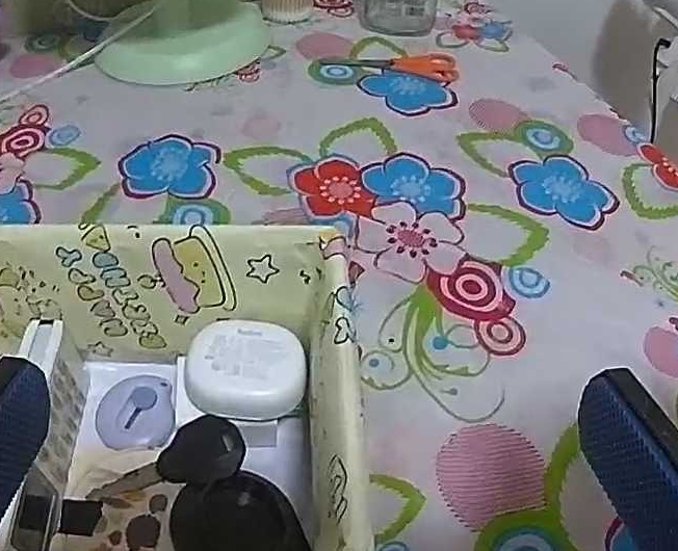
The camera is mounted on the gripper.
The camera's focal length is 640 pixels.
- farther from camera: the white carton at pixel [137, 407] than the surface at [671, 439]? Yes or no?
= Yes
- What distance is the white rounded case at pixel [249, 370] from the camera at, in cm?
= 27
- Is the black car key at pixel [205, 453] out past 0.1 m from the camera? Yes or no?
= Yes
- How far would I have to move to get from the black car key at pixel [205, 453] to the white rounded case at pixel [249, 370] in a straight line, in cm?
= 4
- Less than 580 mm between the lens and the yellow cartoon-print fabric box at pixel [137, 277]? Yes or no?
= Yes
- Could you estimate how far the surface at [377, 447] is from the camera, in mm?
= 303
